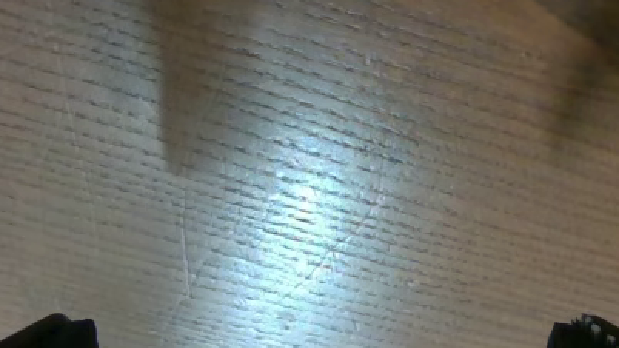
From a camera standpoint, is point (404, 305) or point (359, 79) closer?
point (359, 79)

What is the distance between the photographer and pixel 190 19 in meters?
0.105

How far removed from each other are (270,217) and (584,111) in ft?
0.262

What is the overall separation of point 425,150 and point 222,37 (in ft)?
0.174

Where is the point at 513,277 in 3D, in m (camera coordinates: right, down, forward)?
(0.058, 0.029, 0.139)

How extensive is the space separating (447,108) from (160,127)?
0.219 feet

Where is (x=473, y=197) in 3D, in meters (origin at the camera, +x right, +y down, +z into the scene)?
(0.042, 0.006, 0.125)

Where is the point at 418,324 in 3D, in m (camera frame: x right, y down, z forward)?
(0.033, 0.045, 0.151)

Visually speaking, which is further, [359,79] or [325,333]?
[325,333]

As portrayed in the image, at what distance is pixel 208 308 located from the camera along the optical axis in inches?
5.95

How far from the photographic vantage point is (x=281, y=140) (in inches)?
4.69

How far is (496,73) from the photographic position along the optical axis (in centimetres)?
10.8

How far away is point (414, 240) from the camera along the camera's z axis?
0.134m

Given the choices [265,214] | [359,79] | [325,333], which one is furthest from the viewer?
[325,333]

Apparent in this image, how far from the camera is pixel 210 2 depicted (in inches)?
4.04

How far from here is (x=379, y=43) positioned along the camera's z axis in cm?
10.6

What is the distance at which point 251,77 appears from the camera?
11.1 centimetres

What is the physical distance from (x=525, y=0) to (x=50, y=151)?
4.49 inches

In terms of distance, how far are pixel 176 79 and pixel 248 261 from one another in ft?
0.180

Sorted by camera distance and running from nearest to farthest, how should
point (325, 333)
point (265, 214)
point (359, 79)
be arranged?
point (359, 79) < point (265, 214) < point (325, 333)

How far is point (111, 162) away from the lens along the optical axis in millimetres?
125

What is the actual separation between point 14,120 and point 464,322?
0.133m
